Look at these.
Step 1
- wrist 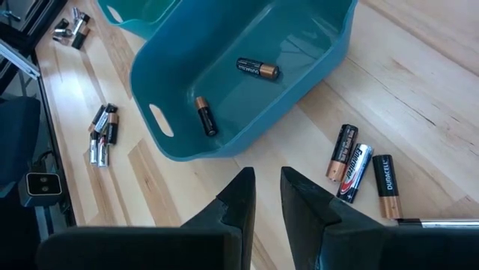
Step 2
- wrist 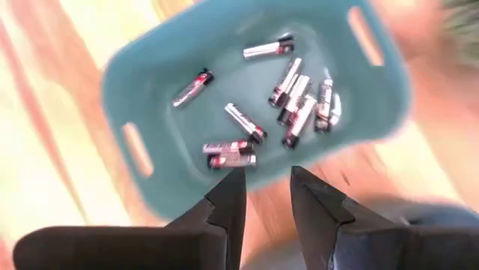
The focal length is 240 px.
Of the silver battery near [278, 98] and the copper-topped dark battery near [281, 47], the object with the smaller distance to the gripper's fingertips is the silver battery.
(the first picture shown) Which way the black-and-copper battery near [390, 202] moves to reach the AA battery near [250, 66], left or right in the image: left.
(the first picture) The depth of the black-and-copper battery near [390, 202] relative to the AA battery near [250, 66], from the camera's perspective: closer.
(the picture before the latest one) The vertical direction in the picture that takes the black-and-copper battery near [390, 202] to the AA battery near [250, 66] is up.
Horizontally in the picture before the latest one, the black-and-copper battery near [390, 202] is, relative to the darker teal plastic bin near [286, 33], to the right.
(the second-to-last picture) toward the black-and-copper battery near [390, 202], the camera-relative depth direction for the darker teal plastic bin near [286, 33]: closer
